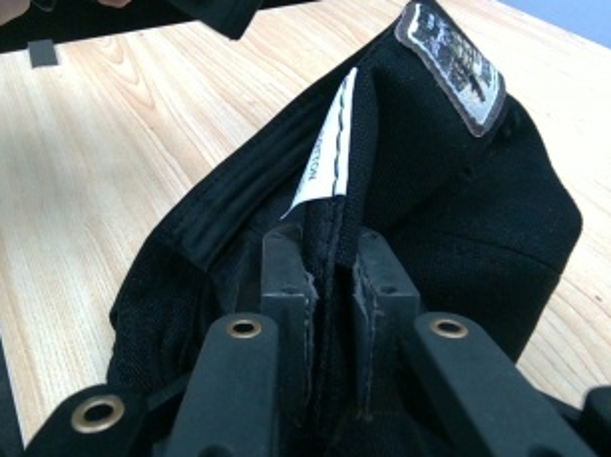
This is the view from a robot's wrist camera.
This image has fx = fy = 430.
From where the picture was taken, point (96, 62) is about 0.362m away.
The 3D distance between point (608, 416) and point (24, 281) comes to 0.233m.
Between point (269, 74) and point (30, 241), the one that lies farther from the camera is point (269, 74).
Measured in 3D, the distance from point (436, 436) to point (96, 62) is 0.399m.
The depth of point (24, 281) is 0.206m.
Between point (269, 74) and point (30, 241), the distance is 0.235m.
